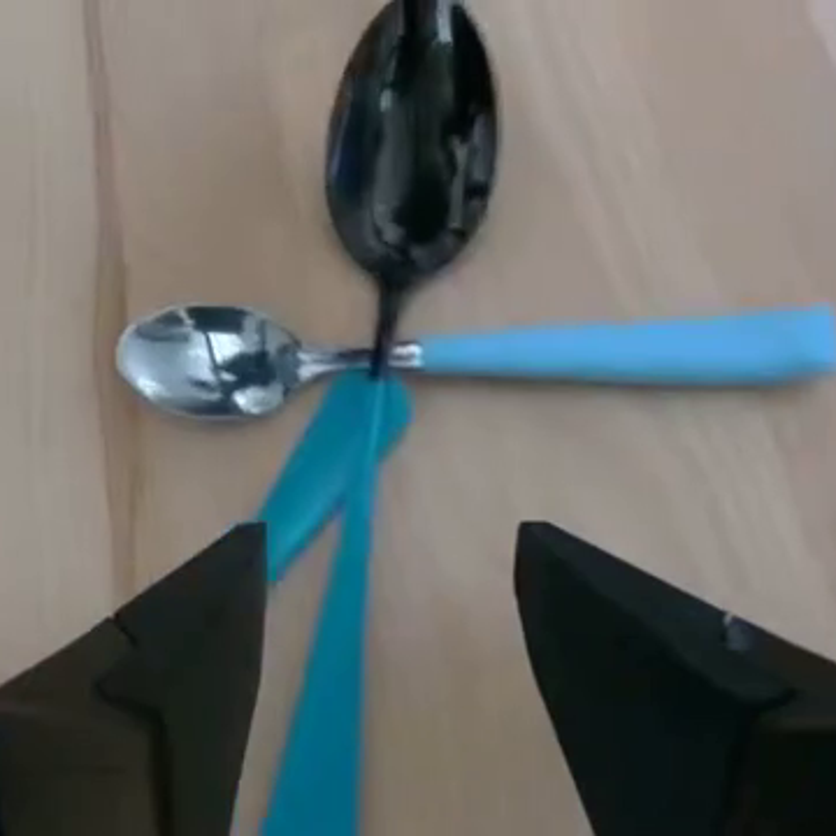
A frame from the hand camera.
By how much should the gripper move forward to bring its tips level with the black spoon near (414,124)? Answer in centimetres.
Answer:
8.9 cm more.
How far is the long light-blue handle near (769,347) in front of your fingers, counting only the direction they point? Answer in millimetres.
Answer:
61 mm in the pointing direction.
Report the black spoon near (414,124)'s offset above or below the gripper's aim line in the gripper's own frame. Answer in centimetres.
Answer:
You'd move 5.9 cm up.
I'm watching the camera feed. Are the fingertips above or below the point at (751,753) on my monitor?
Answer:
The fingertips appear above the point at (751,753) in the image.
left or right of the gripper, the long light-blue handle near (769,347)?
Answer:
Right, as far as I can tell.
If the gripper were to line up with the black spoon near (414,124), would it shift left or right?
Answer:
Right, I think.
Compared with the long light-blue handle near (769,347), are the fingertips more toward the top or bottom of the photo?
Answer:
The fingertips are closer to the bottom edge than the long light-blue handle near (769,347).
